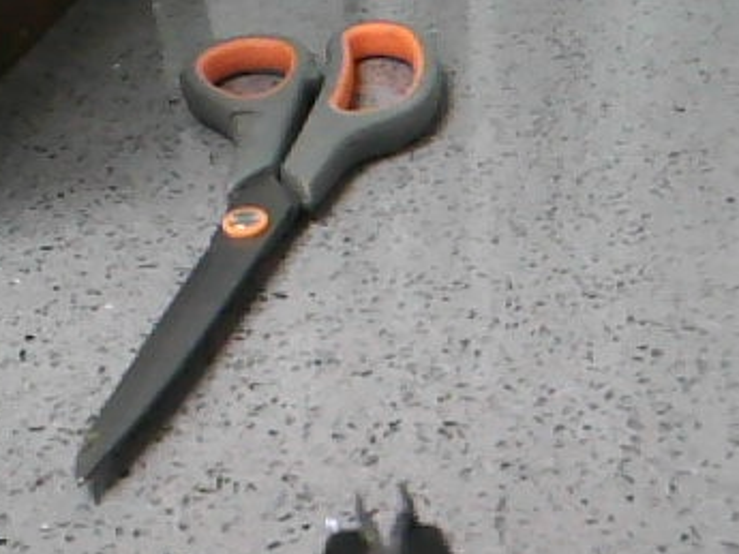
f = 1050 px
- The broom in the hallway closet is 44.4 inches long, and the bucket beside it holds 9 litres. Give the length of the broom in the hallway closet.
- 44.4 inches
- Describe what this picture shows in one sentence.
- A pair of scissors with grey and orange handles lies on a grey speckled surface, with dark gripper tips visible at the bottom edge.
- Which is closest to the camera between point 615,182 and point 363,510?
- Point 363,510
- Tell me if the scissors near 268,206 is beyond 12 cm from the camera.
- Yes
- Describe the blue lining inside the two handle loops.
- The lining inside the handle loops is orange, not blue.
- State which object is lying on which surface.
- The scissors are lying on the grey speckled surface.
